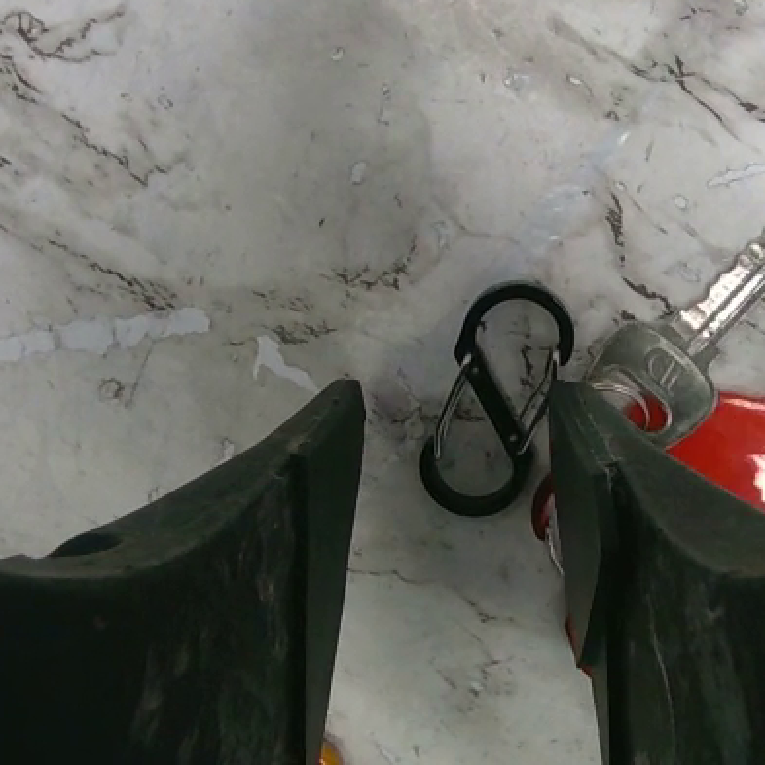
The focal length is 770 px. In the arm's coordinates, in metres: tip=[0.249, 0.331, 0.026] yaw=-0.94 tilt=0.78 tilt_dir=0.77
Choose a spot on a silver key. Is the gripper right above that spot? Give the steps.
Silver key: at (653, 364)
Going straight down, the gripper lands at: (463, 384)
Error right in the image ~ 0.038 m
Error up in the image ~ 0.006 m
Image right, in the arm's axes = (cos(yaw), sin(yaw)) = (cos(-0.94), sin(-0.94)) = (0.590, -0.808)
Image up, in the arm's axes = (-sin(yaw), cos(yaw)) = (0.808, 0.590)
Move = error right * image right + error up * image up = 0.038 * (0.590, -0.808) + 0.006 * (0.808, 0.590) = (0.027, -0.027) m
New position = tip + move = (0.249, 0.331) + (0.027, -0.027) = (0.276, 0.304) m
Length of the move = sqrt(0.027**2 + (-0.027)**2) = 0.038 m
Lined up (within 0.02 m)? 0.038 >= 0.02, so no
